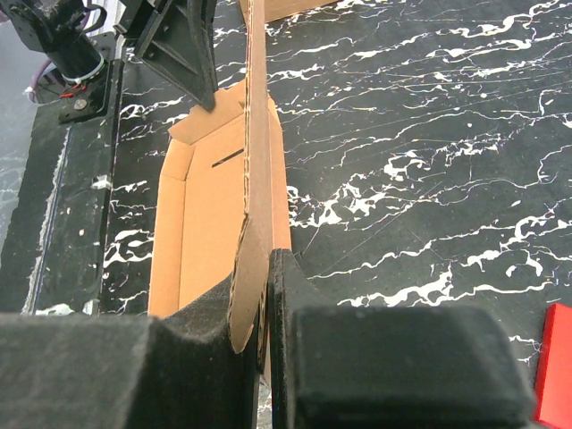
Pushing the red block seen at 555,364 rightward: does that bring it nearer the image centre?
No
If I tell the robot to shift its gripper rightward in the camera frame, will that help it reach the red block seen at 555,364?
Yes
